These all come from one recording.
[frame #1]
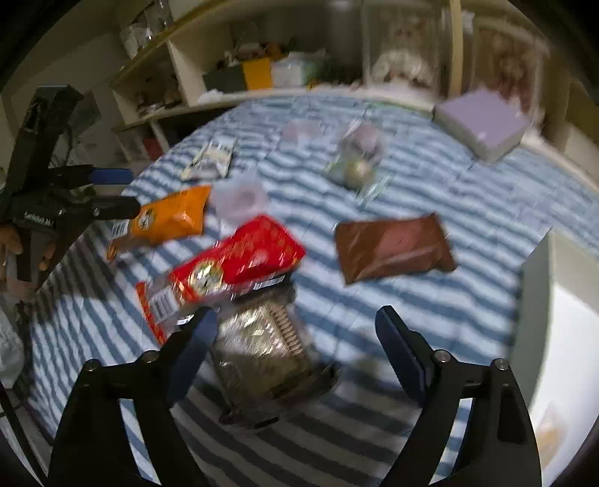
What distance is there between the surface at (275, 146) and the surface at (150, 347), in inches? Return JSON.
{"estimate_in": 9.1}
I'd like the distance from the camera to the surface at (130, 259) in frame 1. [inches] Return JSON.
{"estimate_in": 7.1}
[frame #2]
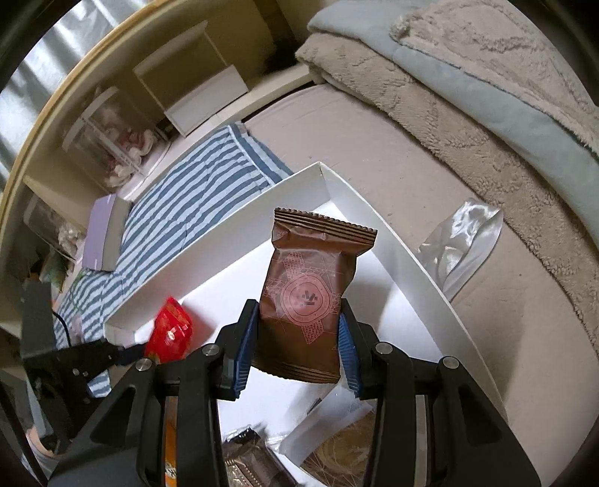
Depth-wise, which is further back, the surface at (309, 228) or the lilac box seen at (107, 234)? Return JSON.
{"estimate": "lilac box seen at (107, 234)"}
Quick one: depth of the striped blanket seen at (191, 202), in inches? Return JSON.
{"estimate_in": 10.7}
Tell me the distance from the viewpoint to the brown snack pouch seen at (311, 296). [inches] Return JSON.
{"estimate_in": 4.0}
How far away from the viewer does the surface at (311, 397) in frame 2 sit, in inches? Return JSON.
{"estimate_in": 5.5}
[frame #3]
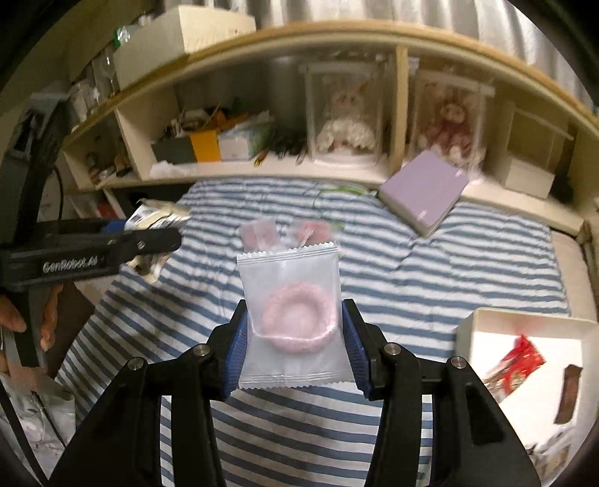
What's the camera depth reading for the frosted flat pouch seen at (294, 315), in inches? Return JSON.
{"estimate_in": 4.1}
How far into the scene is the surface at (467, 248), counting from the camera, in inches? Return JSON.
{"estimate_in": 10.0}
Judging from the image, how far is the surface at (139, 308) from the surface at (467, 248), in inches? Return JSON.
{"estimate_in": 17.9}
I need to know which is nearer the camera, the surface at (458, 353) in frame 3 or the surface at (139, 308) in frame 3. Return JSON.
{"estimate": "surface at (458, 353) in frame 3"}
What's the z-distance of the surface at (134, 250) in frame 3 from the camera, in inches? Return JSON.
{"estimate_in": 4.8}
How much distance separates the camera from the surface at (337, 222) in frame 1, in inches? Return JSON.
{"estimate_in": 6.7}
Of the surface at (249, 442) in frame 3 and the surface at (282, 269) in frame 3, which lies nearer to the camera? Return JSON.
{"estimate": "surface at (282, 269) in frame 3"}
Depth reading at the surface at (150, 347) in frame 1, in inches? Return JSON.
{"estimate_in": 5.2}
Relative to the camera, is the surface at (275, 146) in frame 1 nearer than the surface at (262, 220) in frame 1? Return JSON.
{"estimate": false}
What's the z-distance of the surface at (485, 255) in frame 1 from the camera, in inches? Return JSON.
{"estimate_in": 5.1}
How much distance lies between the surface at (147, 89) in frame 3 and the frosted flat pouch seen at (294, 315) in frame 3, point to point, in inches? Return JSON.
{"estimate_in": 21.1}
